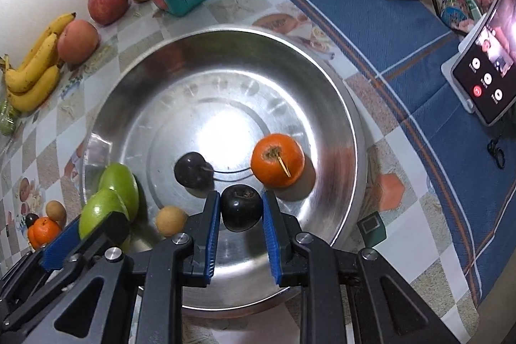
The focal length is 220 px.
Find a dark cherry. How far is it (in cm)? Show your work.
Location: (191, 170)
Edge pixels: (174, 171), (214, 171)
Apparent size = 214 - 174 = 40 px
True size ≈ 3.1 cm
Depth = focal length * true size / apparent size = 220 * 3.1 / 40 = 17.1 cm
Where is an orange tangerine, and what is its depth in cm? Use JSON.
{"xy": [277, 160], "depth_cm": 13.4}
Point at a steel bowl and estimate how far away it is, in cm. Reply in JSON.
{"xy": [343, 95], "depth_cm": 13.7}
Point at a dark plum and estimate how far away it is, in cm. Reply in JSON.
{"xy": [241, 212], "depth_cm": 11.2}
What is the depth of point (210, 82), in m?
0.20
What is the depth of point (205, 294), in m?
0.13
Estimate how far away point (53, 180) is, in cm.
21.1
